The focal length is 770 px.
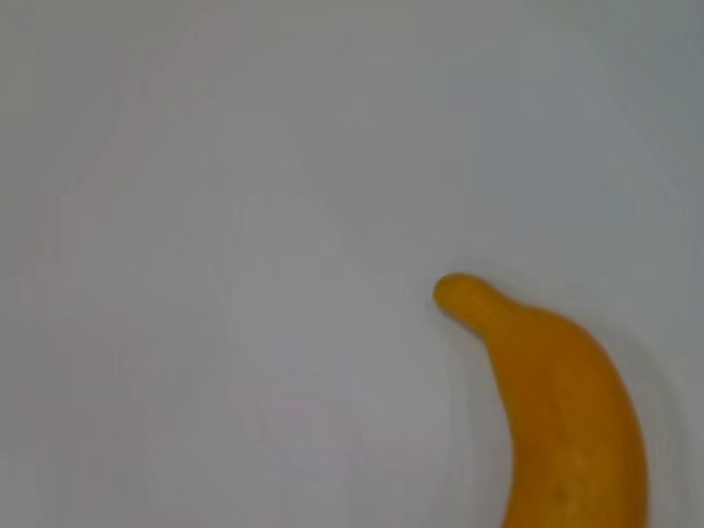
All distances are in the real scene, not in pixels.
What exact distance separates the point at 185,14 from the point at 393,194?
159 mm

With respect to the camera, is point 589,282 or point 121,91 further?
point 121,91

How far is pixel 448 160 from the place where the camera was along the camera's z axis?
305 millimetres

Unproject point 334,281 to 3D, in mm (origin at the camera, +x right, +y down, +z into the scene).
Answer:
(-7, 7, 302)

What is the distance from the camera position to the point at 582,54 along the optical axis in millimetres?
303

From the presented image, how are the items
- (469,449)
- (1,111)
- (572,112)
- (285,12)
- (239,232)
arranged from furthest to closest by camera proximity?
1. (1,111)
2. (285,12)
3. (239,232)
4. (572,112)
5. (469,449)

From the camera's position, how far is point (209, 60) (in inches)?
14.60

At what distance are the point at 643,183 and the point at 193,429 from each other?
0.189 m

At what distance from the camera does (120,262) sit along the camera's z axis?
343mm

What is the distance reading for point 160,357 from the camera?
1.037 ft

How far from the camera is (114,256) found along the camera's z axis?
0.346 meters

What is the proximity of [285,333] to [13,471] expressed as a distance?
127mm

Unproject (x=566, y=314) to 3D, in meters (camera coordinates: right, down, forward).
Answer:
(0.073, 0.017, 0.267)

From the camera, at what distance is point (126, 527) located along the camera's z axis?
29.3cm

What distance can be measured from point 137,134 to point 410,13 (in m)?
0.139

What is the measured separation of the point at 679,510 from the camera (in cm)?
23.3

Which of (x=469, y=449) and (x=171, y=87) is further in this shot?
(x=171, y=87)

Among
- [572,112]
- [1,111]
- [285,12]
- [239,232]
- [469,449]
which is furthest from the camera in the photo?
[1,111]

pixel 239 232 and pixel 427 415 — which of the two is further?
pixel 239 232

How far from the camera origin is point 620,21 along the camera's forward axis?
30.4 cm

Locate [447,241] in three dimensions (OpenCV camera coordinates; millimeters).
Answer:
(36, -8, 292)

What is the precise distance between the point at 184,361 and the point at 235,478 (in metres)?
0.053

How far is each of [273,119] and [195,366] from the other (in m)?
0.114
